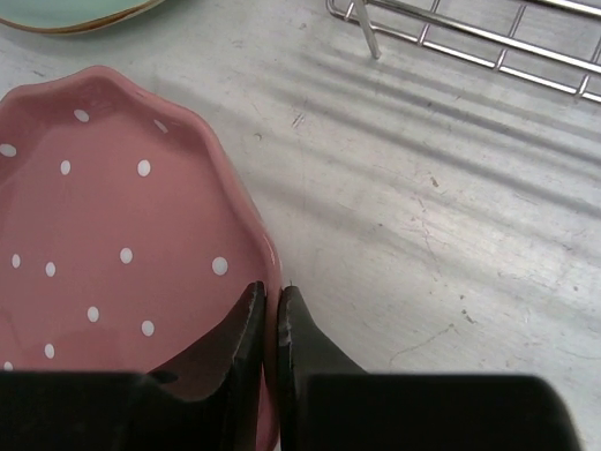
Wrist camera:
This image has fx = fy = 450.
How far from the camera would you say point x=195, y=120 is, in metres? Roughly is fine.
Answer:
It's roughly 0.16 metres from the lens.
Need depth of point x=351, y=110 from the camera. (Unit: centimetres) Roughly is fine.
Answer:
That's 20 centimetres.
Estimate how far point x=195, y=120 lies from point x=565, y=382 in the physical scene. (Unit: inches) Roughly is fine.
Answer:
7 inches or so.
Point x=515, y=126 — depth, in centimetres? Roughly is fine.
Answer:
The camera is 19 centimetres from point x=515, y=126.
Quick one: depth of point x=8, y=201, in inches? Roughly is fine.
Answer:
8 inches.
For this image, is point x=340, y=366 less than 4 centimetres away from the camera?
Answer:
Nope
